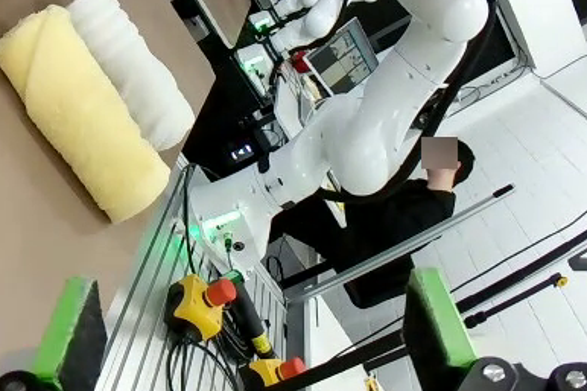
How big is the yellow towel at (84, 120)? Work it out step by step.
True span ≈ 21.2 cm
Endpoints: (21, 22), (142, 210)
Span in the image = √((142 - 21)² + (210 - 22)²) = 224 px
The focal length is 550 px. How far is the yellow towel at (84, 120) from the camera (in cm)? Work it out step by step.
Depth = focal length · true span / span in the image = 550 · 21.2 / 224 = 52.1 cm
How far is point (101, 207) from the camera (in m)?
0.53
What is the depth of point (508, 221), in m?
3.24
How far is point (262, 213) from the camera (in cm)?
105.9
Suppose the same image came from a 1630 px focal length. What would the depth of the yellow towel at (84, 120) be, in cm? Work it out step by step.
Depth = focal length · true span / span in the image = 1630 · 21.2 / 224 = 154.3 cm
